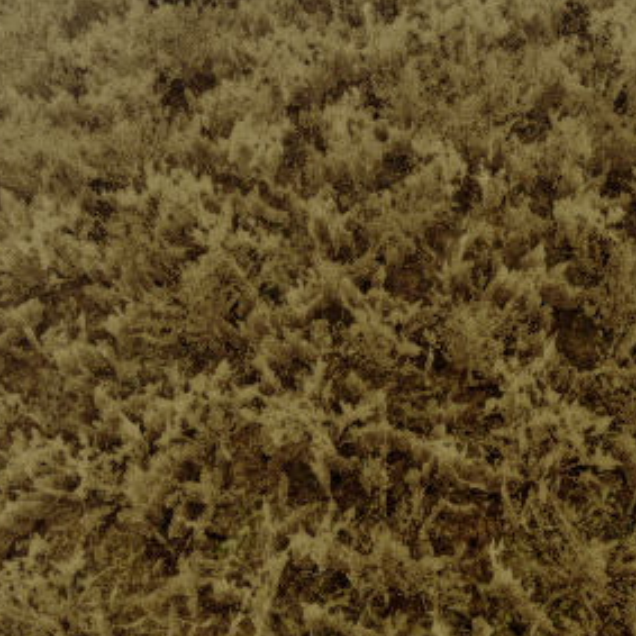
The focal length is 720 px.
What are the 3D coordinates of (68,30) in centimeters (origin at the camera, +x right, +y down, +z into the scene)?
(-219, -254, 623)

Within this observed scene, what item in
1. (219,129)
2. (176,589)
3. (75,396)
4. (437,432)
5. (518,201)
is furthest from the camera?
(219,129)

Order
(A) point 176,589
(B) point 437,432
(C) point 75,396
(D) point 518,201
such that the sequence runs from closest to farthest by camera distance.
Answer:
(A) point 176,589 < (B) point 437,432 < (C) point 75,396 < (D) point 518,201

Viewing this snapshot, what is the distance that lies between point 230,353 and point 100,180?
1.89 meters

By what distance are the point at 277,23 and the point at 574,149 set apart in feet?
8.38

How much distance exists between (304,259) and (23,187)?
214 cm

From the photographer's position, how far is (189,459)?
394 centimetres

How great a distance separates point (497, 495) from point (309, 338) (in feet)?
4.71

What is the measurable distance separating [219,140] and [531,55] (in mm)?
2394

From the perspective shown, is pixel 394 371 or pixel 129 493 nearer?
pixel 129 493

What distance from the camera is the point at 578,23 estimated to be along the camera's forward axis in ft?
18.8

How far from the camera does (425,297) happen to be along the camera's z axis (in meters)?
4.60

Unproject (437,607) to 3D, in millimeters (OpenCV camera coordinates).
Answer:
(574, 1386, 3527)

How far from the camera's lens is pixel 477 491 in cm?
395

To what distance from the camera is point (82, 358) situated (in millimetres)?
4397

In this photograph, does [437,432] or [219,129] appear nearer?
[437,432]

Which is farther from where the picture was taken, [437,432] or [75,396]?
[75,396]

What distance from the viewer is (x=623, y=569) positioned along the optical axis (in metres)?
3.44

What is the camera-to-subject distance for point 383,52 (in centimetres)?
524

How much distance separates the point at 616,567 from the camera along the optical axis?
3448 mm

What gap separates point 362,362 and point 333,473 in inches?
27.8

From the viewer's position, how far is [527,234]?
472 centimetres

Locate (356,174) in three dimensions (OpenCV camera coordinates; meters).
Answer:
(0.27, -1.02, 5.03)
